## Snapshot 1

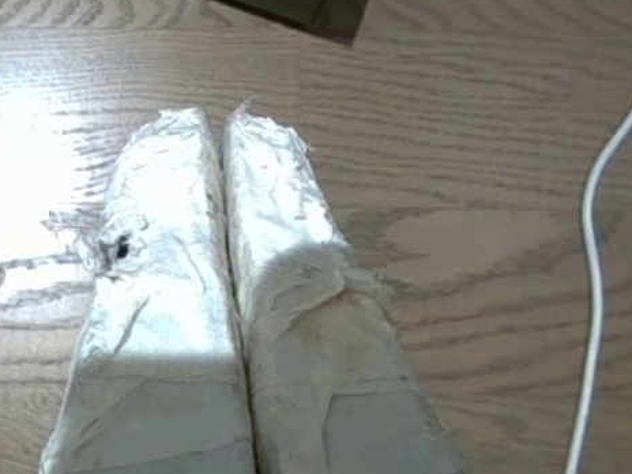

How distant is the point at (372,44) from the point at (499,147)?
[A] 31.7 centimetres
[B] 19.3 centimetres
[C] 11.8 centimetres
C
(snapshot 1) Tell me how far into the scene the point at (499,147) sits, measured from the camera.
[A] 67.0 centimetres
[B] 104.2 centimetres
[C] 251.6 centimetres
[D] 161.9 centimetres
A
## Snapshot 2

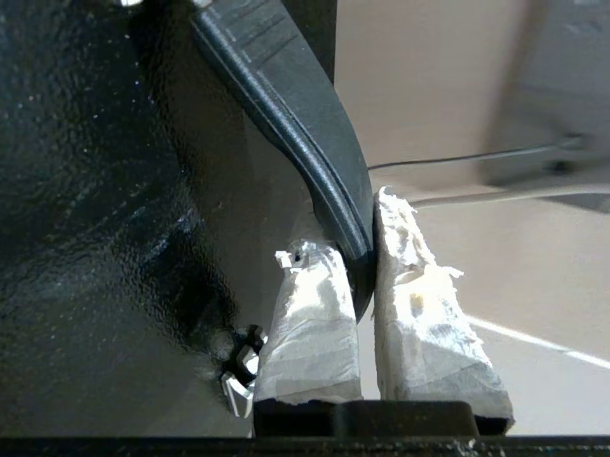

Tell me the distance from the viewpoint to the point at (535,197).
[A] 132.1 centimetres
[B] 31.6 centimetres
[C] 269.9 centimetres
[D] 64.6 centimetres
B
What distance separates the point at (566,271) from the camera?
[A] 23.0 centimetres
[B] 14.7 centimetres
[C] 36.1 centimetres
C
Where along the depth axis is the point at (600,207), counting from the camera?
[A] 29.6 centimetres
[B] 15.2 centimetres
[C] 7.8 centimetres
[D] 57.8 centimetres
A
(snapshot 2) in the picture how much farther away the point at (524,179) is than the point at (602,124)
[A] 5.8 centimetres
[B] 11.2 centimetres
A
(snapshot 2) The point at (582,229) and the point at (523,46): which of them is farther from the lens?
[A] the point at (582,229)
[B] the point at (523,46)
A
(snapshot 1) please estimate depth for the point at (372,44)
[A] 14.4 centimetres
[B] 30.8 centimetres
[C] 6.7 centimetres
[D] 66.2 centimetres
D
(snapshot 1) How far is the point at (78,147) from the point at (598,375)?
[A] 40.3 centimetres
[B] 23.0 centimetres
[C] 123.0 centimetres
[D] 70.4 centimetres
A
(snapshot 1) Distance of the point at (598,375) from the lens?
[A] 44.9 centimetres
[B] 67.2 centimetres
B
